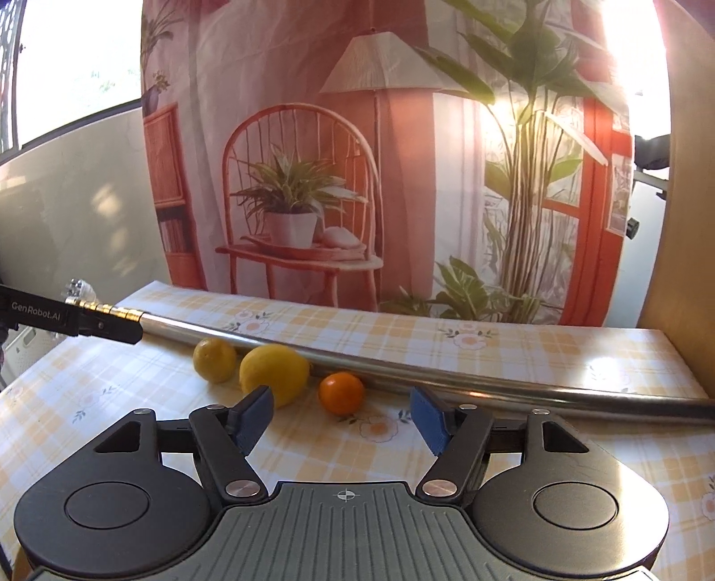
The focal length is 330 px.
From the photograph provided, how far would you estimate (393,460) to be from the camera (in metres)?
0.23

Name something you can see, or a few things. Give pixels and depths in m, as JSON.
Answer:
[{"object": "orange", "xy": [341, 393], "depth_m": 0.269}]

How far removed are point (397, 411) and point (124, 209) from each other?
4.168ft

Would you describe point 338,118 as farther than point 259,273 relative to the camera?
No

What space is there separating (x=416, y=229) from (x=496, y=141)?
240 millimetres

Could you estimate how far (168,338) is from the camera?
392 millimetres

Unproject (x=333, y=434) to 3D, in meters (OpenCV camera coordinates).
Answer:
(-0.008, 0.099, 0.261)

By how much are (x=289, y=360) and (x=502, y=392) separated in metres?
0.18

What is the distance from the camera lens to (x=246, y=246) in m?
0.84

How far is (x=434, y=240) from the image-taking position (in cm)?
63.6

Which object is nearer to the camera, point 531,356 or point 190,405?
point 190,405

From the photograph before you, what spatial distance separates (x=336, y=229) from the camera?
71.0 cm

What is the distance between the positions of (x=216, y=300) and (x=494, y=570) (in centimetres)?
52.8

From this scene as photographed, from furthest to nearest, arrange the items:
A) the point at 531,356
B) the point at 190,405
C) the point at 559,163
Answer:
the point at 559,163, the point at 531,356, the point at 190,405

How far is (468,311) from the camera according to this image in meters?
0.67

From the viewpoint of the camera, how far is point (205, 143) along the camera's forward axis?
724 millimetres

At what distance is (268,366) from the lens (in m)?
0.27

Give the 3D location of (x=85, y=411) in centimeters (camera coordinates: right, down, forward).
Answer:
(-28.5, 10.9, 27.7)
